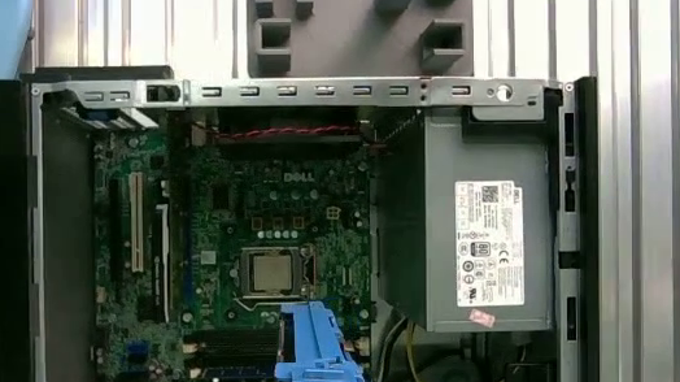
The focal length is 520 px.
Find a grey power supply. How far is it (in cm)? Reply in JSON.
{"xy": [482, 231], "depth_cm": 31.9}
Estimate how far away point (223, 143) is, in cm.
31.3
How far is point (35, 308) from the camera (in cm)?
30.2
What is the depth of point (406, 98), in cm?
30.4
